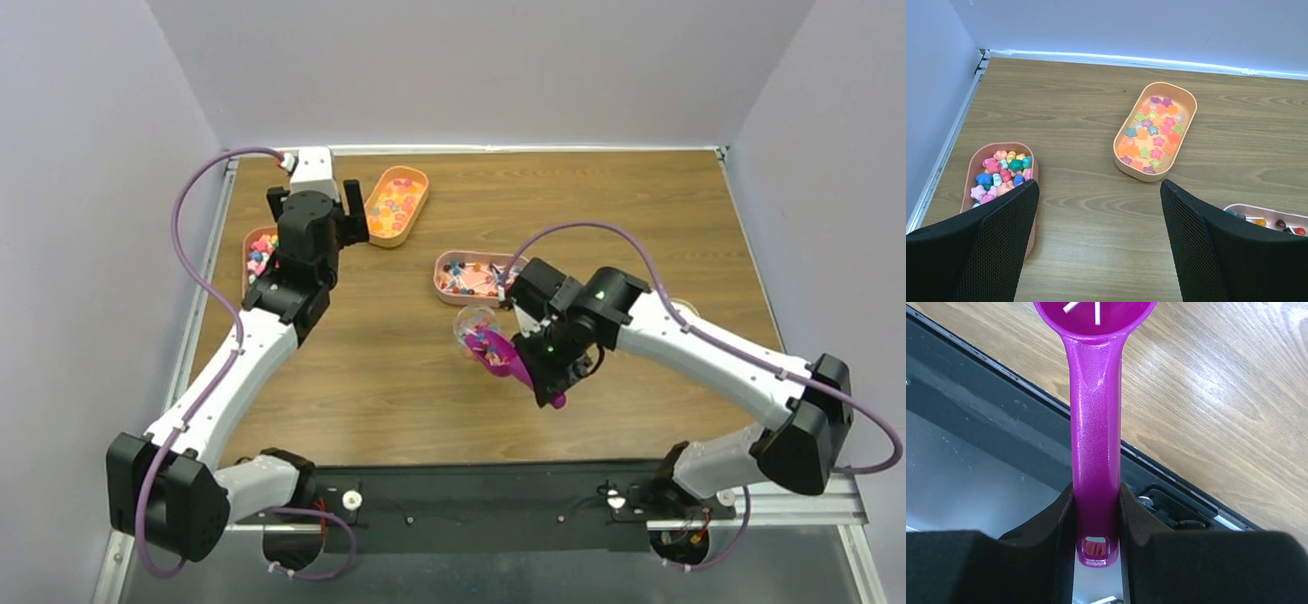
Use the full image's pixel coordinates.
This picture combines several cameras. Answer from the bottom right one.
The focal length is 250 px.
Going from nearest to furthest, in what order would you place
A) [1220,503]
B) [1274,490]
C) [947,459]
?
1. [1274,490]
2. [1220,503]
3. [947,459]

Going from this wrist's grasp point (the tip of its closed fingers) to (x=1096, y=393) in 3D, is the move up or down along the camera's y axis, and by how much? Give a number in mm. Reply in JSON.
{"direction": "up", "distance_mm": 45}

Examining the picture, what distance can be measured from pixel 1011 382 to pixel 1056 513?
22.2 centimetres

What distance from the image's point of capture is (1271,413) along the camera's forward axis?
24.2 centimetres

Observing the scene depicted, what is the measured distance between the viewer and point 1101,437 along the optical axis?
4.35 inches

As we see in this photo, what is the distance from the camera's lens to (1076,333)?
0.097 metres

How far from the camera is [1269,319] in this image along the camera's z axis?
0.193 meters

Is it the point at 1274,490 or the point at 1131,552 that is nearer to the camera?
the point at 1131,552

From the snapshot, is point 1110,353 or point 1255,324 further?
point 1255,324

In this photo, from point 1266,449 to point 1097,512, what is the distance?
0.237 m

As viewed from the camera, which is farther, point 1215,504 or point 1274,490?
point 1215,504

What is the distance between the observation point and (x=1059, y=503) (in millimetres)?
109

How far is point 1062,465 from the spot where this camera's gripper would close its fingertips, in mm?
198

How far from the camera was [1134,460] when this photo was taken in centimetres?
31.5

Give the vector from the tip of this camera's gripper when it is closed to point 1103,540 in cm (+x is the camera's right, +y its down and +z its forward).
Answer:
(0.3, 2.4, -2.5)

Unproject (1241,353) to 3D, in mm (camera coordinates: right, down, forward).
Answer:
(115, -87, 213)

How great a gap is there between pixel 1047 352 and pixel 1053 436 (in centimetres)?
10.5

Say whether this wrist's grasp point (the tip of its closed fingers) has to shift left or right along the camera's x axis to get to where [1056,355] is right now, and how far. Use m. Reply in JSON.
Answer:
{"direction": "left", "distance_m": 0.046}

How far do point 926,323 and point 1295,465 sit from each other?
0.421m

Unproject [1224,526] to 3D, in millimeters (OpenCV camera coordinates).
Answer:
(174, 108, 368)

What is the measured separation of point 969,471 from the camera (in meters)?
0.384

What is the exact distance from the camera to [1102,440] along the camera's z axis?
111 millimetres

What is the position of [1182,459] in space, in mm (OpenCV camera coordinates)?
(90, 6, 300)

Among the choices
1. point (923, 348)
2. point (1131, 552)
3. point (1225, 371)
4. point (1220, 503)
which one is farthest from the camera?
point (1220, 503)

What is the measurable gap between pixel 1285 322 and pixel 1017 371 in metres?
0.247

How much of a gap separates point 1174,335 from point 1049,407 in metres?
0.153

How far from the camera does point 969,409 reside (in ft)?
0.998
